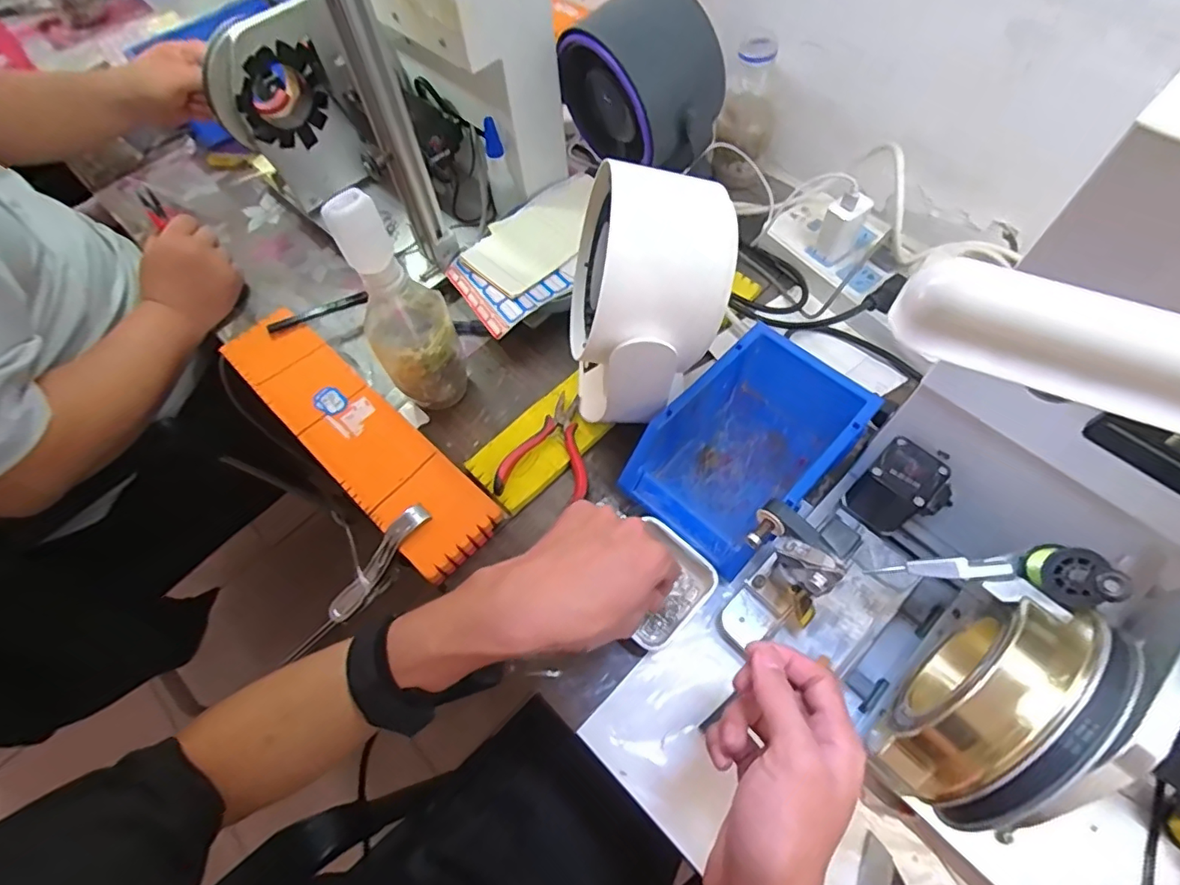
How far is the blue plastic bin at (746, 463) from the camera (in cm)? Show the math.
Opposite edges: (818, 359), (666, 524)
True span ≈ 18.9 cm
Apparent span = √((818 − 666)² + (524 − 359)²) = 224 px
Focal length ≈ 570 px
Distance = focal length × true span ÷ apparent span = 570 × 18.9 ÷ 224 = 48.1 cm
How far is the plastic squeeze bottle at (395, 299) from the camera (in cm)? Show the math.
Opposite edges: (355, 188), (439, 409)
True span ≈ 20.5 cm
Apparent span = √((439 − 355)² + (409 − 188)²) = 236 px
Distance = focal length × true span ÷ apparent span = 570 × 20.5 ÷ 236 = 49.5 cm
